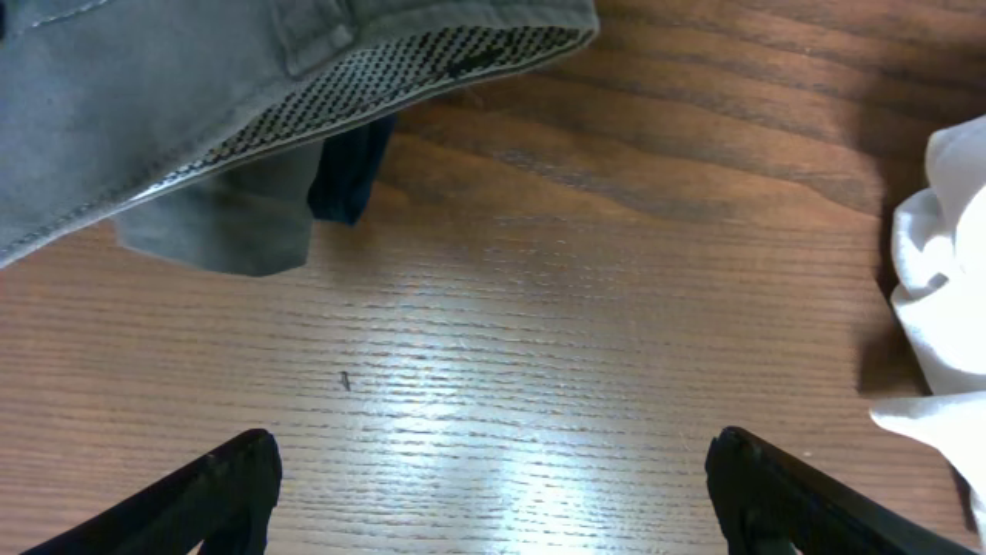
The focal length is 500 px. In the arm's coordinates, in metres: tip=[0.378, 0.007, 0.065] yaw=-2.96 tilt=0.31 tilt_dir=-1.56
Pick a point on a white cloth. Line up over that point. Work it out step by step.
White cloth: pixel (940, 218)
Going straight down, the gripper lands at: (481, 342)
Offset right in the picture ≈ 0.151 m
Offset up in the picture ≈ 0.045 m
Picture right, in the arm's axes = (cos(yaw), sin(yaw)) = (cos(-2.96), sin(-2.96)) = (-0.984, -0.181)
Picture up, in the arm's axes = (-sin(yaw), cos(yaw)) = (0.181, -0.984)
Move = offset right × picture right + offset up × picture up = 0.151 × (-0.984, -0.181) + 0.045 × (0.181, -0.984) = (-0.140, -0.072) m
Target = tip + move = (0.378, 0.007) + (-0.140, -0.072) = (0.238, -0.065) m
Length of the move = √((-0.140)² + (-0.072)²) = 0.157 m
Lined up before the move (within 0.02 m)? 0.157 ≥ 0.02, so no
